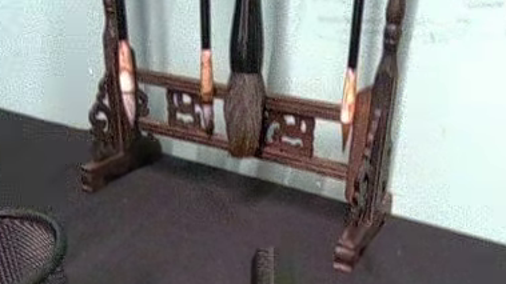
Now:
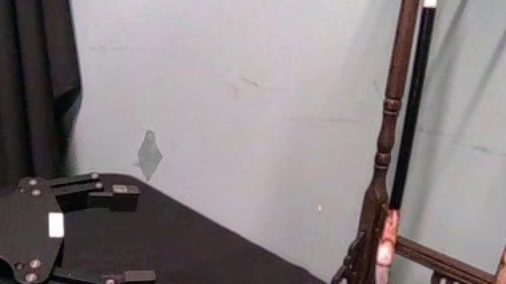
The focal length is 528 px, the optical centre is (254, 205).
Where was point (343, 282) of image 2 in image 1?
[101, 115]
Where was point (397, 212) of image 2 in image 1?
[125, 42]
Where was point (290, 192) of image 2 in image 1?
[64, 63]
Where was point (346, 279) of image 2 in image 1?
[103, 112]
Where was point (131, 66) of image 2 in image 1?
out of view
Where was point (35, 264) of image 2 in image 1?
out of view
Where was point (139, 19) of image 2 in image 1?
out of view
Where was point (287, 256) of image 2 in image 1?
[75, 124]
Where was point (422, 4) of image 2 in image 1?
out of view
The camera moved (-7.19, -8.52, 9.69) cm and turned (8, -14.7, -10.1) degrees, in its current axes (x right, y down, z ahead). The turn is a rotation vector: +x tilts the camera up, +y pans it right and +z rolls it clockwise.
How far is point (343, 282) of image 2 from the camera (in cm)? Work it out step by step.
In image 1: (101, 115)
Lens distortion: small
With the camera's turn undone = (101, 115) rotated by (-8, 14.7, 10.1) degrees = (252, 179)
Shift in y = 179 - 282 = -103 px
Pixels from centre = 179 - 205 = -26 px
Depth = (focal length * move down - pixels from centre * move ahead) / shift = (528 * (-8.52) - (-26) * 9.69) / (-103) = (-4498.56 - (-251.94)) / (-103) = -4246.62 / (-103) = 41.2 cm
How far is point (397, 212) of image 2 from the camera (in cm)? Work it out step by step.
In image 1: (125, 42)
Lens distortion: small
With the camera's turn undone = (125, 42) rotated by (-8, 14.7, 10.1) degrees = (287, 115)
Shift in x = 287 - 397 = -110 px
Pixels from centre = 287 - 254 = 33 px
Depth = (focal length * move right - pixels from centre * move ahead) / shift = (528 * (-7.19) - 33 * 9.69) / (-110) = (-3796.32 - 319.77) / (-110) = -4116.09 / (-110) = 37.4 cm
